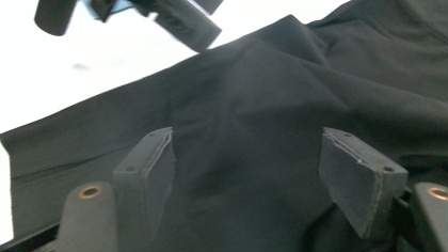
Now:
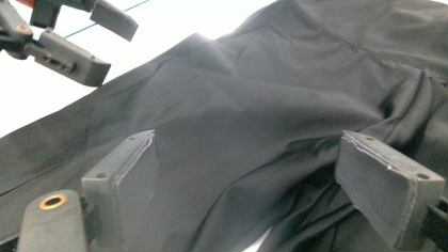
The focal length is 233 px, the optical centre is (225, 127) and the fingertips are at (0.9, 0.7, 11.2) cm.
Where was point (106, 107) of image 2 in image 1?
[189, 84]
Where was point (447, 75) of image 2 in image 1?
out of view
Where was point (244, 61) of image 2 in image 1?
[336, 54]
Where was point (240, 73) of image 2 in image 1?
[333, 67]
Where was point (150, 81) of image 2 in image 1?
[237, 63]
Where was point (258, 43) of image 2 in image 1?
[352, 36]
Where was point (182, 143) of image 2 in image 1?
[277, 137]
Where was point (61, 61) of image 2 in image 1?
[184, 21]
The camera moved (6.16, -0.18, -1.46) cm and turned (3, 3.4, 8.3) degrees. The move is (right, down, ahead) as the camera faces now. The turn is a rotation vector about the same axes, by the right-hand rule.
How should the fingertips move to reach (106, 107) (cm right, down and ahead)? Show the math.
Same point in image 1: (189, 84)
Lens distortion: small
Corrected for the turn = (189, 84) rotated by (-3, -3.4, -8.3) degrees = (170, 103)
Disparity in x = 170 - 106 = 64 px
Pixels from centre = 170 - 225 = -55 px
Depth = (focal length * move right - pixels from centre * move ahead) / disparity = (233 * 6.16 - (-55) * (-1.46)) / 64 = (1435.28 - 80.3) / 64 = 1354.98 / 64 = 21.2 cm
Right of the camera ~ -11.0 cm
Down from the camera ~ -1.9 cm
Offset = (right, down, depth) - fingertips = (-11.0, -1.9, 21.2) - (0.9, 0.7, 11.2) = (-11.9, -2.6, 10.0) cm
Between the fingers? no
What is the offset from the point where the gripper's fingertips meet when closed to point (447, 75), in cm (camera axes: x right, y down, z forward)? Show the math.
Same point in image 1: out of view, so can't triangulate
Depth by eye ~ 20.2 cm
Right of the camera ~ 19.4 cm
Down from the camera ~ -4.6 cm
Offset = (right, down, depth) - fingertips = (19.4, -4.6, 20.2) - (0.9, 0.7, 11.2) = (18.5, -5.3, 9.0) cm
Between the fingers? no
